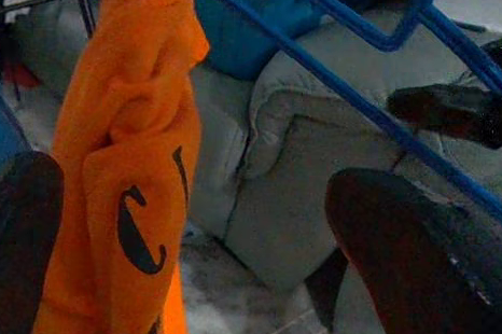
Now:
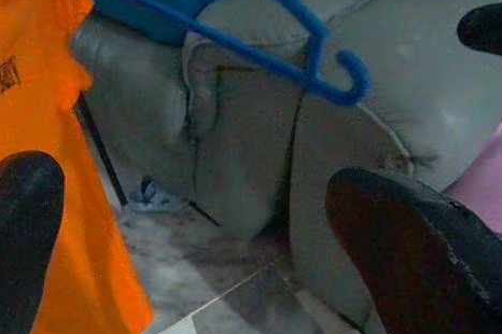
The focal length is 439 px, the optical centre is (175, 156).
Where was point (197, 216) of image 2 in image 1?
[223, 254]
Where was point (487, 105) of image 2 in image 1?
out of view
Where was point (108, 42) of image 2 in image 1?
hidden
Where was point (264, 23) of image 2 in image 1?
[370, 78]
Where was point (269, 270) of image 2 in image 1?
[300, 325]
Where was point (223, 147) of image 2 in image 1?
[277, 195]
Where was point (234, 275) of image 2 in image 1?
[262, 327]
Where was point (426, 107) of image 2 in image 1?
out of view
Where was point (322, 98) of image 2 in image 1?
[434, 178]
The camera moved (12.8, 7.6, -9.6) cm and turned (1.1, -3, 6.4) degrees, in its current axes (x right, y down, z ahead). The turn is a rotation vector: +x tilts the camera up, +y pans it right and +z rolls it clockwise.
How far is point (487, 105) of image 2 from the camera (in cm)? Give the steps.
In image 1: out of view, so can't triangulate
Estimated depth ≈ 49.8 cm
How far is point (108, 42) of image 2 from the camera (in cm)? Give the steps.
In image 1: hidden, so can't triangulate
Estimated depth ≈ 89.5 cm
